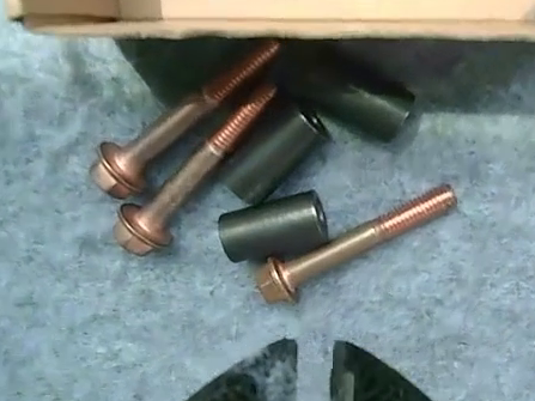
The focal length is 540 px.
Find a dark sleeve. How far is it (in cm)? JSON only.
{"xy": [274, 226], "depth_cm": 17.7}
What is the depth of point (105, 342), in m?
0.21
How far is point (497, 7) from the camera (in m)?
0.16
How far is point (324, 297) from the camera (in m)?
0.20
